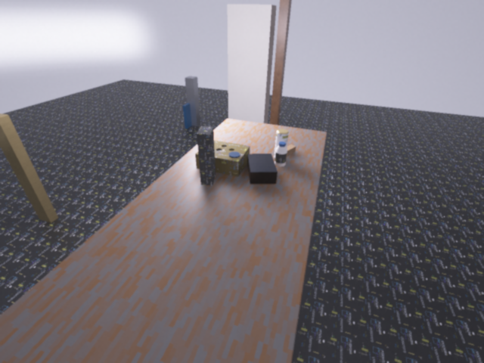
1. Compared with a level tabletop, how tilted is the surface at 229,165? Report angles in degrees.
90
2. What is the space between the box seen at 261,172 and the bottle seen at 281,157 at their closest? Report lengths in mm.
20
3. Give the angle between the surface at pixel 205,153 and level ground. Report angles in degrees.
90
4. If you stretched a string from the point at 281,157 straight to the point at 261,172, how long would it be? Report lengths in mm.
173
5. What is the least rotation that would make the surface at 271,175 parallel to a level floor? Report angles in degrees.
88
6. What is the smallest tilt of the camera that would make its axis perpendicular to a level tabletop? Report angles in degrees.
57
